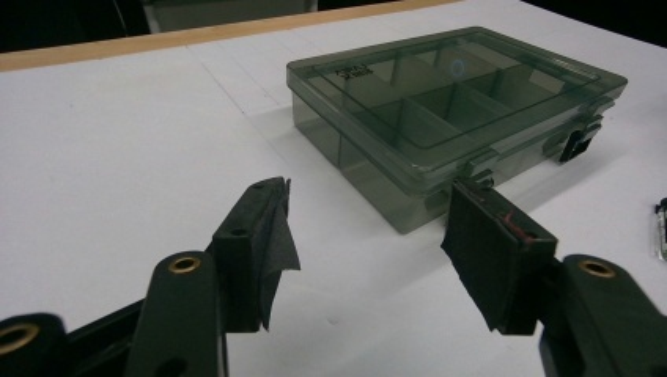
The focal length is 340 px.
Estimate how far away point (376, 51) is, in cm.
26.2
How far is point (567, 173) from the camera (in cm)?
23.7
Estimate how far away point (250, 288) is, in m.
0.07
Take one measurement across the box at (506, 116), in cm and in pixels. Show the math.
Actual size ~ 21.0 cm
Opposite edges: (321, 152), (621, 94)
Size in pixels = sqrt((621 - 321)**2 + (152 - 94)**2) = 306 px
